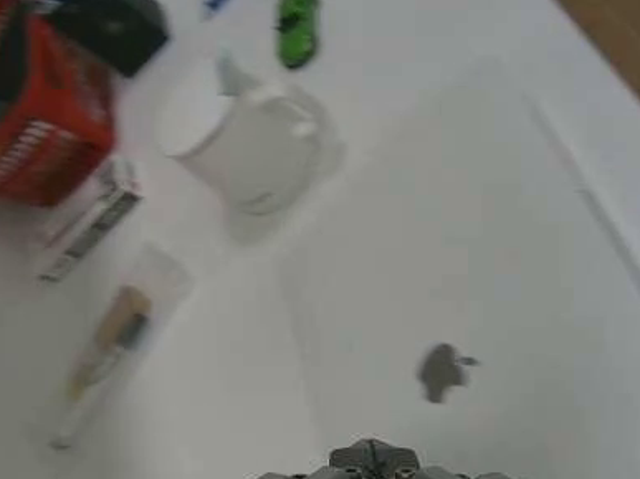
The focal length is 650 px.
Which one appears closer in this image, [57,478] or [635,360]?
[635,360]

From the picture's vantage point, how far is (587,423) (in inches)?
12.27

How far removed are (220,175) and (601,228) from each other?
0.889ft

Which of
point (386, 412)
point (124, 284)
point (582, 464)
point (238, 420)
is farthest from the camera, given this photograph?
point (124, 284)

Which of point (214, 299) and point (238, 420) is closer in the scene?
point (238, 420)

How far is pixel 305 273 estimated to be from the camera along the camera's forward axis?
47.5 centimetres

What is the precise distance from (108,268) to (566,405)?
18.89 inches

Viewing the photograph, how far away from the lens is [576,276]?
0.347 meters

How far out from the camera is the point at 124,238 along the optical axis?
0.660 metres

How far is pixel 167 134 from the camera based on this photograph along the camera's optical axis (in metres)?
0.493

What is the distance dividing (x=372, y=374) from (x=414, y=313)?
1.83 inches

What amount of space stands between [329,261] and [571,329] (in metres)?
0.182

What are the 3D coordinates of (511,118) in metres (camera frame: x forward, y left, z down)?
(0.420, -0.122, -0.077)

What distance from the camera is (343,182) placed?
19.60 inches

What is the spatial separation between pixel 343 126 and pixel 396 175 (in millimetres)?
82

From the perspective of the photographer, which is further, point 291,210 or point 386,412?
point 291,210

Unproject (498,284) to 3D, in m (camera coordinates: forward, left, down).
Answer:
(0.374, -0.104, 0.026)

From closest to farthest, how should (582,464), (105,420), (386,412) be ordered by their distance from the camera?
(582,464) → (386,412) → (105,420)

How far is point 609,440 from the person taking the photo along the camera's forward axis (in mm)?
303

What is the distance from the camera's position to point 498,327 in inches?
14.30

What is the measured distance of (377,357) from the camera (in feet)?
1.329

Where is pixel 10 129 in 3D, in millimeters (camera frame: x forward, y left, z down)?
(656, 302, -106)

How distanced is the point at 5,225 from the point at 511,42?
1.913ft
